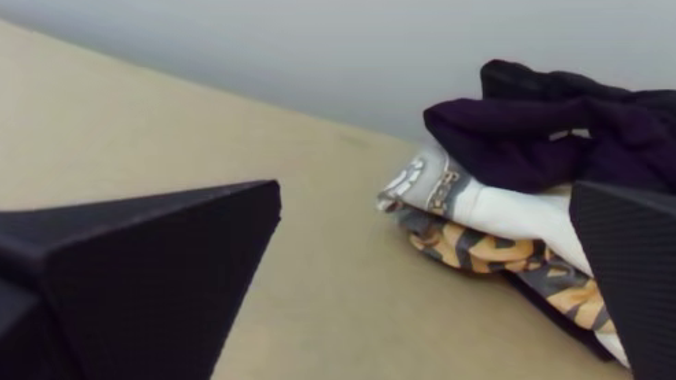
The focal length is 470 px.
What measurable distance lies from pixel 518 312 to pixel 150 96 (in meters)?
0.42

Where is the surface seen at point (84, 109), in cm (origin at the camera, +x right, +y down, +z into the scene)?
(-26.1, -6.5, 42.7)

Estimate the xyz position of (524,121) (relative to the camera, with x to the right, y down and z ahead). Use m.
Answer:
(0.127, -0.045, 0.303)

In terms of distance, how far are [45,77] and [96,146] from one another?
0.17m

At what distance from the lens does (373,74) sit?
58.8 cm

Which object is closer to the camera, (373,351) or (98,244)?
(98,244)

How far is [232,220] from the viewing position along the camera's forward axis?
0.09 metres

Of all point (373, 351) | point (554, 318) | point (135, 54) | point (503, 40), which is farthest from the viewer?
point (135, 54)

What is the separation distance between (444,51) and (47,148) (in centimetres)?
47.0

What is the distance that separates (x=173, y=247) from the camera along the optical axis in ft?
0.24

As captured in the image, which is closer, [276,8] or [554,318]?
[554,318]

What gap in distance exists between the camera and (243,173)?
1.340 feet

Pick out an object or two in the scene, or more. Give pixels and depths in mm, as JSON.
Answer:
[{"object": "dark garment", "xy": [605, 137], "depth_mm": 266}]

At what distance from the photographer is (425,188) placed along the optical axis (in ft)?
1.11

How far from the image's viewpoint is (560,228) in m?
0.28

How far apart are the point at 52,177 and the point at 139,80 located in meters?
0.23

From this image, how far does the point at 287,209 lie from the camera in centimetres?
37.6

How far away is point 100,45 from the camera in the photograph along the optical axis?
60.3cm
